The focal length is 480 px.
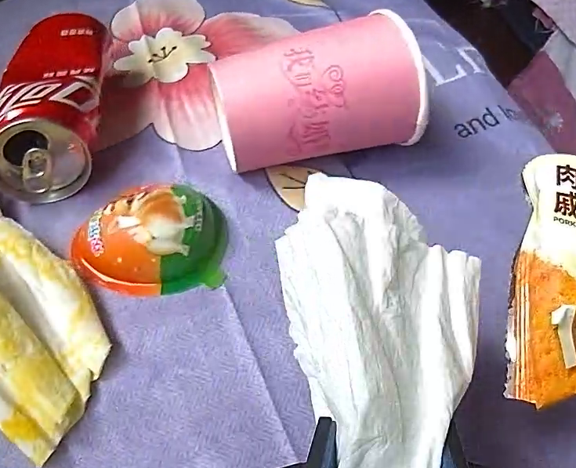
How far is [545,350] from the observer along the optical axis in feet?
0.39

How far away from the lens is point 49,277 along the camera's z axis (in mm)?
184

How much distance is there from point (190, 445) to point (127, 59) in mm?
234

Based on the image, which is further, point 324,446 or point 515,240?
point 515,240

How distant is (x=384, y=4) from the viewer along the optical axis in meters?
0.33

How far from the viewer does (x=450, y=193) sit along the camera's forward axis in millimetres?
234

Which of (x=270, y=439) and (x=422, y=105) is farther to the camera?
(x=422, y=105)

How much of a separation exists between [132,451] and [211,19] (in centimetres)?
27.2

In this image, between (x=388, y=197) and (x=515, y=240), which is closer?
(x=388, y=197)

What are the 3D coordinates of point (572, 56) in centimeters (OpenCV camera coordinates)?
(39.0, -27.5, 57.5)

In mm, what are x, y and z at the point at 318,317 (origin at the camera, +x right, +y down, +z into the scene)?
(7, 19, 107)

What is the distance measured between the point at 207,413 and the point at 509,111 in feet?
0.79

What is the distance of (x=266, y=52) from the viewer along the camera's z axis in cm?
19.7

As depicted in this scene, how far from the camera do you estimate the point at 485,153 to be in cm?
25.3

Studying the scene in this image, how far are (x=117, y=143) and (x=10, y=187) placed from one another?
0.201 feet

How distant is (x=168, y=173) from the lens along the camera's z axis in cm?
23.1

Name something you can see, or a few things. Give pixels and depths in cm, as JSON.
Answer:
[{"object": "purple floral table", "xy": [208, 432], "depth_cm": 16.5}, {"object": "orange-green jelly lid", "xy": [153, 248], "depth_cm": 18.8}, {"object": "red cola can", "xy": [47, 107], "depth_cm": 18.8}, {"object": "pink paper cup", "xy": [317, 99], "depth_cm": 19.4}, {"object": "crumpled white tissue", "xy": [388, 306], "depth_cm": 10.8}]

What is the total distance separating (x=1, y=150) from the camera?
19.2 cm
